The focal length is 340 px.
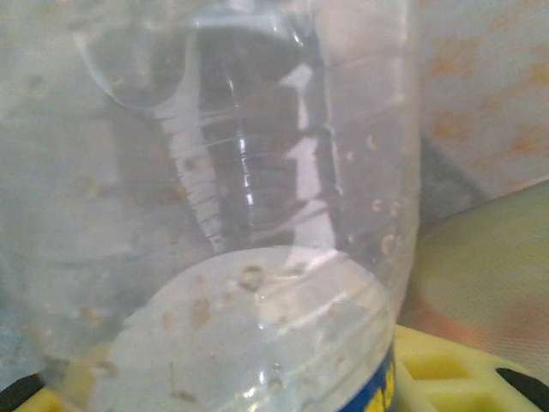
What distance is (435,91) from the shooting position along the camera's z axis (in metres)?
0.41

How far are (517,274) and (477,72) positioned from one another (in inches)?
10.53

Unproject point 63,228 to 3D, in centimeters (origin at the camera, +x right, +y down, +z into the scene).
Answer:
(-14.1, 1.5, 22.7)

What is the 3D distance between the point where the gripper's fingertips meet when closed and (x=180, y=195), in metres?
0.19

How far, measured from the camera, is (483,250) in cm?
23.4

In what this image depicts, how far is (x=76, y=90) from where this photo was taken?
24.8cm

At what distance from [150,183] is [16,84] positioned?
11.4 cm

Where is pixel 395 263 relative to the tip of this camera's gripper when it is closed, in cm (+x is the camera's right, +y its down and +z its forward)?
(12.1, 2.0, 23.4)

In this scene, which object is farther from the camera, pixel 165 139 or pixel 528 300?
pixel 165 139

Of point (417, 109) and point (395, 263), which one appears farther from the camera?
point (417, 109)

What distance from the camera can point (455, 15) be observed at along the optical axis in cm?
34.2

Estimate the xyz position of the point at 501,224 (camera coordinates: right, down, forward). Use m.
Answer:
(0.161, 0.012, 0.233)

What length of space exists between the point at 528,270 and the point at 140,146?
10.72 inches

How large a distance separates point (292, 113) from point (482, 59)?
22.6cm

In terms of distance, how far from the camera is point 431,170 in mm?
455

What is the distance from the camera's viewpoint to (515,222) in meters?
0.22

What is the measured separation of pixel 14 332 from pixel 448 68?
1.597ft

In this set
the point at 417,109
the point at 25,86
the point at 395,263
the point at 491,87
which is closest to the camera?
the point at 25,86

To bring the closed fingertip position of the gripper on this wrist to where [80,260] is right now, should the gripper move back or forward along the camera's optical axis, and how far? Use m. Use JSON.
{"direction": "forward", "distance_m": 0.133}

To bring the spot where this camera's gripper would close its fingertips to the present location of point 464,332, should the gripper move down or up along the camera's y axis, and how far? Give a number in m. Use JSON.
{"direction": "down", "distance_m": 0.052}

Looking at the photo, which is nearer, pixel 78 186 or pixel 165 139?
pixel 78 186

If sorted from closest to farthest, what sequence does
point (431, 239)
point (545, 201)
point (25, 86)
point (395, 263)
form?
1. point (545, 201)
2. point (25, 86)
3. point (431, 239)
4. point (395, 263)

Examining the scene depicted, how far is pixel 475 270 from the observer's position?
23.2 cm

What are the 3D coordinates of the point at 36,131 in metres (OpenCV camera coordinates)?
(-0.164, -0.053, 0.234)

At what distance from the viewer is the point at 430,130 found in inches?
18.10

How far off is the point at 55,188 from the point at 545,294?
31.1 centimetres

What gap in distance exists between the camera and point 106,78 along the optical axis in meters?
0.26
